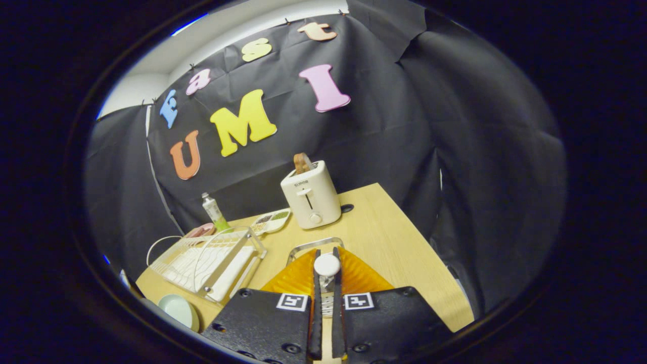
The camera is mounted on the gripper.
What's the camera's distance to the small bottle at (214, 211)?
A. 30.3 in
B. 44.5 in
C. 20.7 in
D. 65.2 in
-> C
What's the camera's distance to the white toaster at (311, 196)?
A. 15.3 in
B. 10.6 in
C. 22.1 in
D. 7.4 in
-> A
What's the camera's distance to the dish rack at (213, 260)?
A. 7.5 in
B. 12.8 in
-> B
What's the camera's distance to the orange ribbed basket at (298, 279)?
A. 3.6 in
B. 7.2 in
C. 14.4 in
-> A
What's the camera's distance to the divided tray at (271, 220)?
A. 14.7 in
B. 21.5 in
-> B
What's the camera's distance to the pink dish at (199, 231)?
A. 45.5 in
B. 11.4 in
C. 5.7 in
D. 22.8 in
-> D
